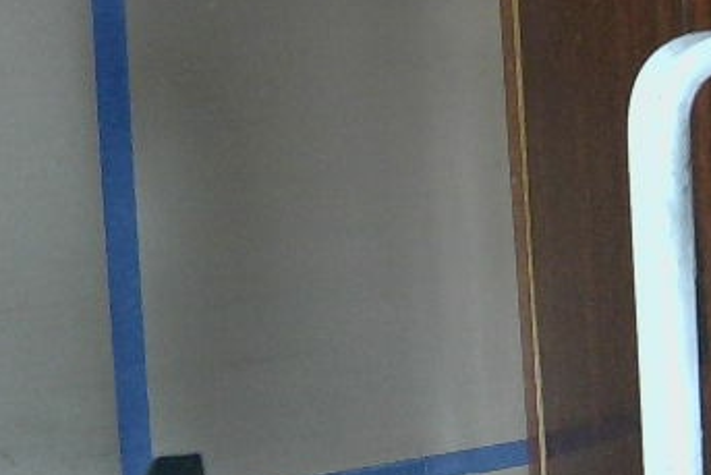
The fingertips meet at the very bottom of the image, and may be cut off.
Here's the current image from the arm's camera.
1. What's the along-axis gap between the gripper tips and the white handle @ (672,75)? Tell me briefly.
It's 1.6 inches.
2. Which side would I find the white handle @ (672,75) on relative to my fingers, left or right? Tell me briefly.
Right, that's it.
